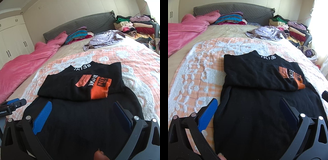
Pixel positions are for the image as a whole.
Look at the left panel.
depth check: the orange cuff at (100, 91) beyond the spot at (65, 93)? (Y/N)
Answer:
N
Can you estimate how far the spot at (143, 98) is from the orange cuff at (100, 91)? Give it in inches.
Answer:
5.3 in
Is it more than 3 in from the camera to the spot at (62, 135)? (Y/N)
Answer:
Y
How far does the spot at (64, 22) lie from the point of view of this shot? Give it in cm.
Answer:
175.9 cm
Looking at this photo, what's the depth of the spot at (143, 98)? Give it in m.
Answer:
0.148 m
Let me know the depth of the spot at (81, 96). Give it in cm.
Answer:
23.2 cm
